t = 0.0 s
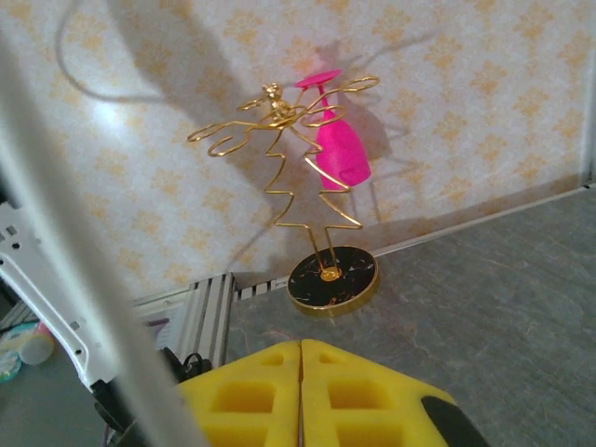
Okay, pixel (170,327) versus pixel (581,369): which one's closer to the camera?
pixel (581,369)
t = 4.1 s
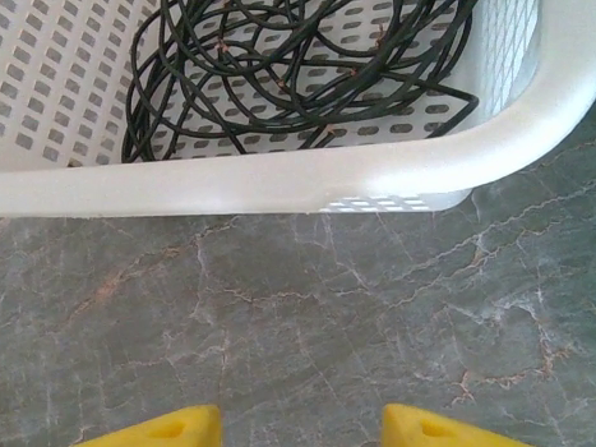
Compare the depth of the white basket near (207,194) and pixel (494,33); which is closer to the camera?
the white basket near (207,194)
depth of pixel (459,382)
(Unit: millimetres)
190 millimetres
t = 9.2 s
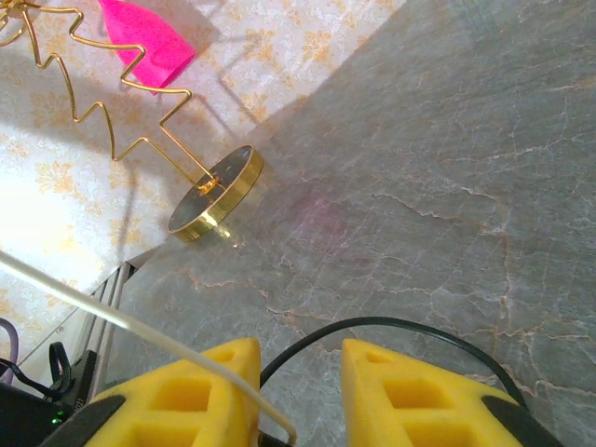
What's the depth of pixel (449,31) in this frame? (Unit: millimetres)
359 millimetres
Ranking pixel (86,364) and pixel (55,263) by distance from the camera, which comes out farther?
pixel (55,263)
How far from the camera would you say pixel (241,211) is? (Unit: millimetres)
397 millimetres
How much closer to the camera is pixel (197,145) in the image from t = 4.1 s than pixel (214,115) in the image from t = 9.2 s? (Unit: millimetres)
291 millimetres
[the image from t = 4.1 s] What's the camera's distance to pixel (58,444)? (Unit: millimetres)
248 millimetres
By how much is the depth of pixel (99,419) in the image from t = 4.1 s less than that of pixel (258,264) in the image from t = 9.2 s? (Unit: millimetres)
48 millimetres
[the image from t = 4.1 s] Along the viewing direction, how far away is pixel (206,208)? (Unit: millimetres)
139 millimetres
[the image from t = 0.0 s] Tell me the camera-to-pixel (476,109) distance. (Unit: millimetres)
616 millimetres
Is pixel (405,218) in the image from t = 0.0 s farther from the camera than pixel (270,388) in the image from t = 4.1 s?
yes
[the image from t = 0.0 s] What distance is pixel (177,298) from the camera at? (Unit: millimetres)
713 millimetres
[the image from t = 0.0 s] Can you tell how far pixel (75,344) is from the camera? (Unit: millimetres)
345 millimetres
